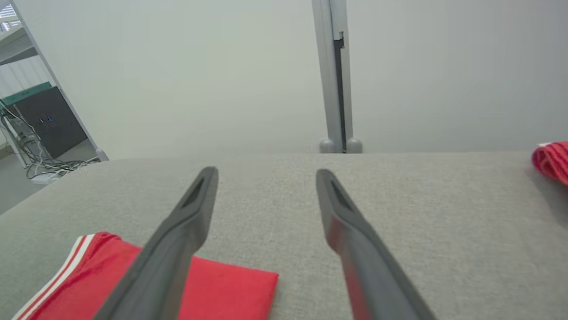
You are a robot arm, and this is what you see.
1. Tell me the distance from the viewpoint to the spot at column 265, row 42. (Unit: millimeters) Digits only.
605
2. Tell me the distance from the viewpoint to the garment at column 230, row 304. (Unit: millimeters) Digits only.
186
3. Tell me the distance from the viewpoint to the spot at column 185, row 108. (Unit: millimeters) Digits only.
781
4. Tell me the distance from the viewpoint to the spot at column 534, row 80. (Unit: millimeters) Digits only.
492
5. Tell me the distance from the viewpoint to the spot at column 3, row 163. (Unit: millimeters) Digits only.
1808
